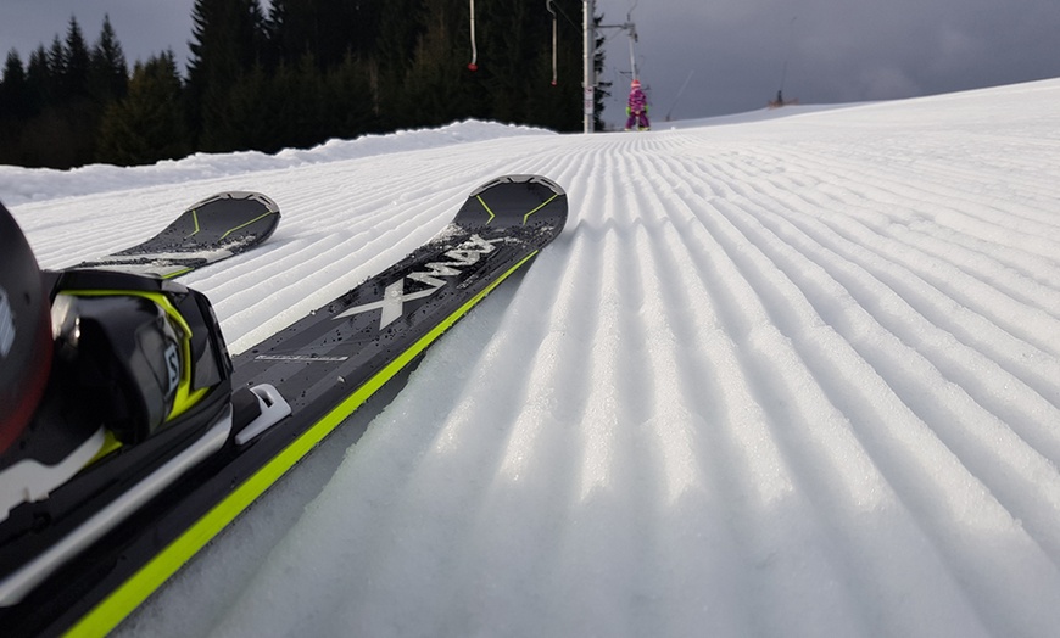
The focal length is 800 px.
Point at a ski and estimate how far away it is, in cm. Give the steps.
Position in the image: (199, 238)
Endpoints: (74, 267), (277, 208)
Size in pixels = sqrt((277 - 74)^2 + (267 - 208)^2) = 211 px
Real size ≈ 22.0 cm
Depth = focal length * real size / size in pixels = 800 * 22.0 / 211 = 83.4 cm
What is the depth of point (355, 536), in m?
0.39
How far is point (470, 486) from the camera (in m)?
0.41
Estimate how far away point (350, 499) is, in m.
0.41
